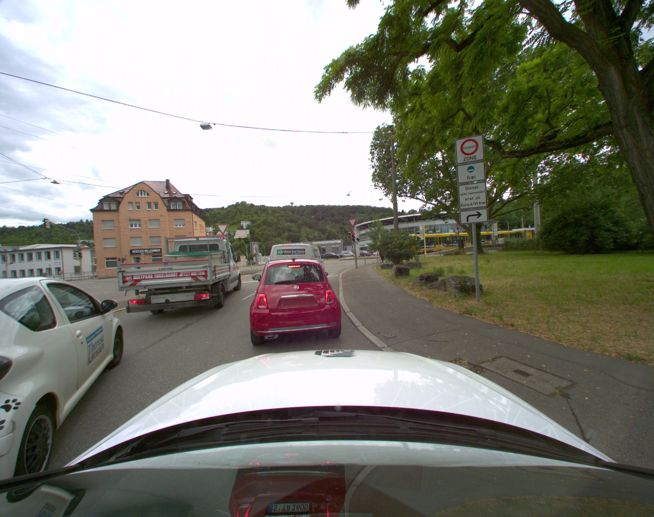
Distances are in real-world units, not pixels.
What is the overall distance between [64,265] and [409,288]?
226 ft

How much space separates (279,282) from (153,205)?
53.1m

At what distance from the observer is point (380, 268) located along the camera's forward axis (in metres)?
16.2

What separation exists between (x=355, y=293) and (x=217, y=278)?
175 inches

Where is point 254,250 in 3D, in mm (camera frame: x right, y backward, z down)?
(-18256, -57968, -1623)

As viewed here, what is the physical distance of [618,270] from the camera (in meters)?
8.48

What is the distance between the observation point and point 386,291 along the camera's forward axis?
860 centimetres

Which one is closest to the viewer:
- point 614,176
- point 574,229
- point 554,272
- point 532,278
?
point 532,278

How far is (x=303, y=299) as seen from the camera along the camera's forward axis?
4178 mm

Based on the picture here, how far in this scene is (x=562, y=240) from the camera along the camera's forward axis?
19.5 metres

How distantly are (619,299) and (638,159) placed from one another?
269cm

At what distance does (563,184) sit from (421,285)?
16832mm

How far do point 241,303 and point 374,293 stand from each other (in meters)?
4.47

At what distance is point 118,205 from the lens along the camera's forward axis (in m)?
43.5

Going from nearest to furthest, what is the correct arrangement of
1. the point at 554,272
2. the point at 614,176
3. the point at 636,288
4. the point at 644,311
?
the point at 644,311 → the point at 636,288 → the point at 554,272 → the point at 614,176

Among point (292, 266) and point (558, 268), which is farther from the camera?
point (558, 268)

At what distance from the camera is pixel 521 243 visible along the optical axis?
29.1 meters

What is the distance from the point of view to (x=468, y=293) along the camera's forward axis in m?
6.52

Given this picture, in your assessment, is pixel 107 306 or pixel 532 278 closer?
pixel 107 306

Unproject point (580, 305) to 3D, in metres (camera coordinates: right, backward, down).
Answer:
(4.94, -4.86, 0.96)

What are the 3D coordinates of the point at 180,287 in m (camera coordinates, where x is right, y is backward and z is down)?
(-4.71, -7.64, 0.95)

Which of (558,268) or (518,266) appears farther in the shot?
(518,266)

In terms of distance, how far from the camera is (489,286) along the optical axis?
7.68 metres
